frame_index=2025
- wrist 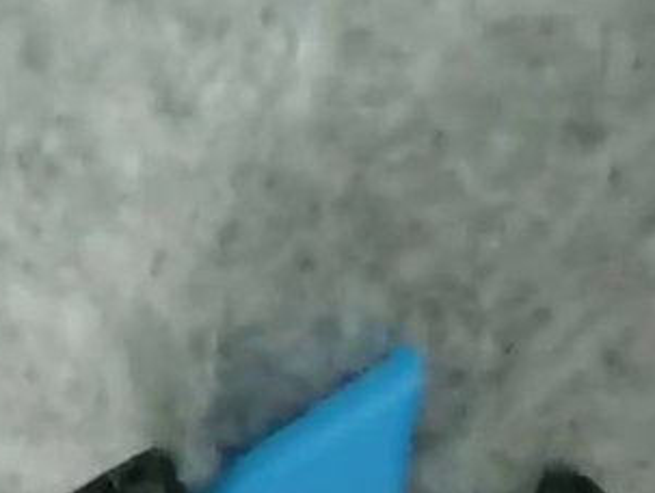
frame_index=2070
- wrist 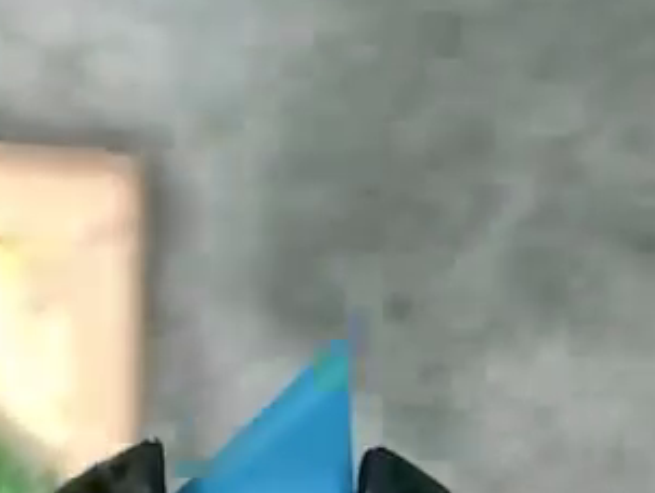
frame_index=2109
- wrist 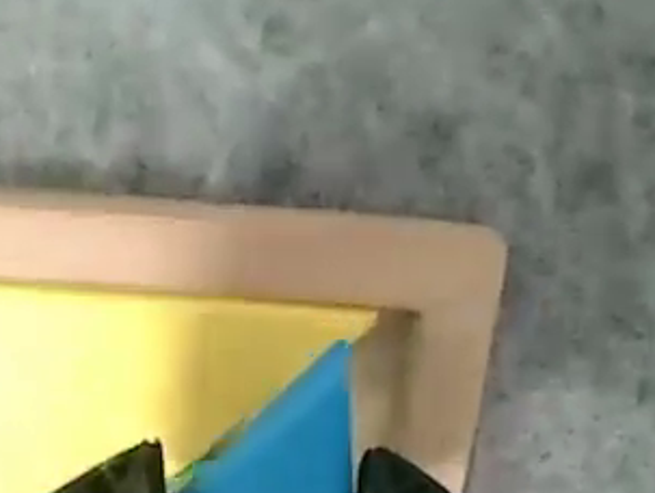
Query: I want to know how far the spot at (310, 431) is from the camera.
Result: 4.4 in
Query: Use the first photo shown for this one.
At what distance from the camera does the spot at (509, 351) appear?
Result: 4.4 in
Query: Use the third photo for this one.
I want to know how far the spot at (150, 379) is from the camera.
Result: 5.0 in
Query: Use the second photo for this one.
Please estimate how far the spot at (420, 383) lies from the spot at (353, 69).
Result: 1.9 in
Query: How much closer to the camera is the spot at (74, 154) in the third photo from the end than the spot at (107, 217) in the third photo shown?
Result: 0.8 in
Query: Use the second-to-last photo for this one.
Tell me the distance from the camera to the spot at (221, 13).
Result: 4.7 in
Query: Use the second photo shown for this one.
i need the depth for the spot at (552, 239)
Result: 5.3 in
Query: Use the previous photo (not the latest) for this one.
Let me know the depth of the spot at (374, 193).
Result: 5.2 in
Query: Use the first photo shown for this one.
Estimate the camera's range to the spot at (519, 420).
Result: 4.5 in
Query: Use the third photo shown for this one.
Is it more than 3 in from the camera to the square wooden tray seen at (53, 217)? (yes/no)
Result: Yes
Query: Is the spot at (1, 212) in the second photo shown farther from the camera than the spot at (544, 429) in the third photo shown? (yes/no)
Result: No
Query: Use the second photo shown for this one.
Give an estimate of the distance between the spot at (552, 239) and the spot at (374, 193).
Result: 1.0 in
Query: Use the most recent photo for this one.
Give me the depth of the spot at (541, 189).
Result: 5.2 in
